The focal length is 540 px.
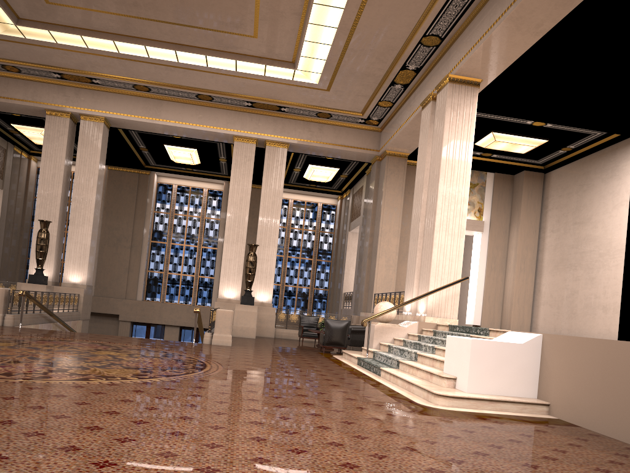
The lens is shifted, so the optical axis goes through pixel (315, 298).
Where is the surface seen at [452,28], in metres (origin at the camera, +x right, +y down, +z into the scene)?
(2.92, -5.74, 11.50)

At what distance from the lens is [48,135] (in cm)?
1675

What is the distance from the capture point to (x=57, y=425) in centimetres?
372

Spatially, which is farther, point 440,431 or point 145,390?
point 145,390

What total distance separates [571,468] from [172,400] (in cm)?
340

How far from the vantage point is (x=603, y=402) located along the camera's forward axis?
18.2ft

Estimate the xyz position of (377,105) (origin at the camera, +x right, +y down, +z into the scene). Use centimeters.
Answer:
(185, -573, 1605)

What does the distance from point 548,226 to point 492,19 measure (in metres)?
9.38

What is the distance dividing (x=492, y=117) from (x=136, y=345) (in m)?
10.6

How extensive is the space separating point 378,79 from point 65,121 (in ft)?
31.9

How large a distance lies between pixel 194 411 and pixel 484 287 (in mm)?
15619

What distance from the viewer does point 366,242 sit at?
1836cm

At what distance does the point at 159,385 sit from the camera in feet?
19.1

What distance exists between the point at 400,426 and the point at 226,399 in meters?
1.74

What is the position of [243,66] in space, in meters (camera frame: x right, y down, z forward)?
(-1.91, -6.23, 14.56)

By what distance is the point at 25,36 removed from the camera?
46.0 ft

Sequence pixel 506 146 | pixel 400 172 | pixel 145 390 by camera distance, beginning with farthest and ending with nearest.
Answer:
pixel 400 172
pixel 506 146
pixel 145 390

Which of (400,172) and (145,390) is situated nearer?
(145,390)

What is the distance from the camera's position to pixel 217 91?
16.4 m

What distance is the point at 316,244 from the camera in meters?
25.3

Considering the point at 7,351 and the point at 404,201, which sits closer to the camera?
the point at 7,351

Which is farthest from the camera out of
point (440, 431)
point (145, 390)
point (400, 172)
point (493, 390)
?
point (400, 172)

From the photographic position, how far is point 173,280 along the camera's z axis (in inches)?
960
